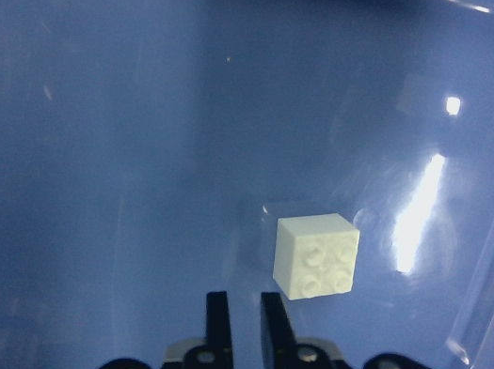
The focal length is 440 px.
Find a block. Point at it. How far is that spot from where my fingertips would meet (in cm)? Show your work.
Where the fingertips would meet: pixel (244, 319), depth ≈ 16.0 cm
Block: pixel (317, 246), depth ≈ 18.9 cm
Forward = object depth − fingertip depth = 18.9 − 16.0 = 2.9 cm
Right of the fingertips ≈ 3.4 cm
Down from the fingertips ≈ -2.2 cm
Total distance = √(forward² + right² + down²) = √(2.9² + 3.4² + (-2.2)²) = 5.0 cm
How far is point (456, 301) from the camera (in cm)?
25.5
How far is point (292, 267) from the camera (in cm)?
18.9
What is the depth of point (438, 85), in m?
0.203
